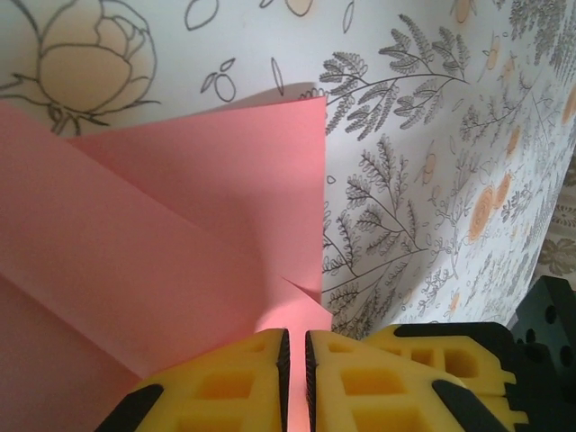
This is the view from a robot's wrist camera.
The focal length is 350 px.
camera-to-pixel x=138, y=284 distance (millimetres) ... 69
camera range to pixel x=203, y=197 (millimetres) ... 74
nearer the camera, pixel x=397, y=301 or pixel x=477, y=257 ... pixel x=397, y=301
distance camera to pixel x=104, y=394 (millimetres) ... 71
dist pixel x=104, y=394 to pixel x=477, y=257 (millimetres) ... 260
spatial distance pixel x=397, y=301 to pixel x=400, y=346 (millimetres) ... 49
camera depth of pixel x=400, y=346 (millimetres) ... 126
